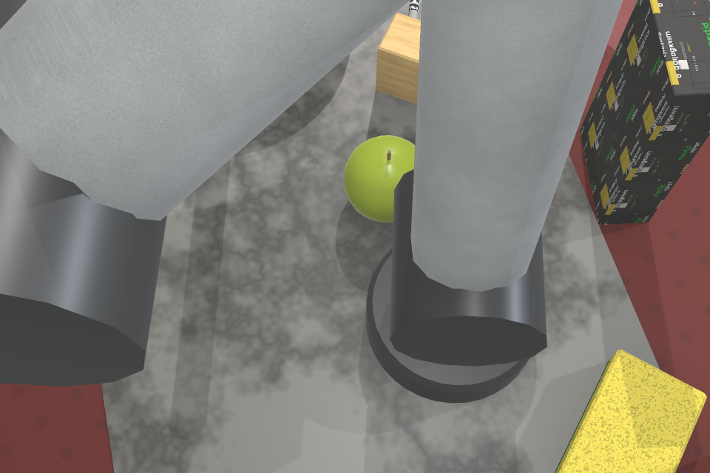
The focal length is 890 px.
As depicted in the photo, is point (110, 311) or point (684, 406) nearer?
point (110, 311)

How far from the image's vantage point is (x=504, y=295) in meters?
0.493

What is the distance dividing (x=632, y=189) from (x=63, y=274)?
48.1 cm

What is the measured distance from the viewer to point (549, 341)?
635 millimetres

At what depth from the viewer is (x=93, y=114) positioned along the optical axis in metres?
0.230

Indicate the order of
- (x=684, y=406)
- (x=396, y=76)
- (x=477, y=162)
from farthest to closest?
(x=396, y=76) > (x=684, y=406) > (x=477, y=162)

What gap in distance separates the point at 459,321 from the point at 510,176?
14.2cm

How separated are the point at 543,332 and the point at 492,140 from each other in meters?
0.188

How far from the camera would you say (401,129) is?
2.326 ft

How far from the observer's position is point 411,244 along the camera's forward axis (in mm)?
523

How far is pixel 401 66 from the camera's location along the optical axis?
0.681m

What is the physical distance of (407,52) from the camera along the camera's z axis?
0.672 metres

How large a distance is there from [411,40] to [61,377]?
455 mm

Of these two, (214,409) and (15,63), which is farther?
(214,409)

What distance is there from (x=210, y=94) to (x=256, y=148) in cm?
47.3

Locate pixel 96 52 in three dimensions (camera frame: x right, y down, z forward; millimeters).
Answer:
(-66, -47, 226)

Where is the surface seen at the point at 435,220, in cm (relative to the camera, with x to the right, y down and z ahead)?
(3.9, -0.8, 43.6)

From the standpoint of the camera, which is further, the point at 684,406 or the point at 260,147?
the point at 260,147

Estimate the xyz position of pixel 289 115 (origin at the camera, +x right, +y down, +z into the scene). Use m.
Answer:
(-0.053, -0.097, 0.714)

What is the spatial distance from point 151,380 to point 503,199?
1.083 feet

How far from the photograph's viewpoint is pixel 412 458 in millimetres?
599

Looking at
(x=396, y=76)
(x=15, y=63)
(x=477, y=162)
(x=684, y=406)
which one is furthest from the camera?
(x=396, y=76)

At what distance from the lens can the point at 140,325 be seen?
25.6 centimetres
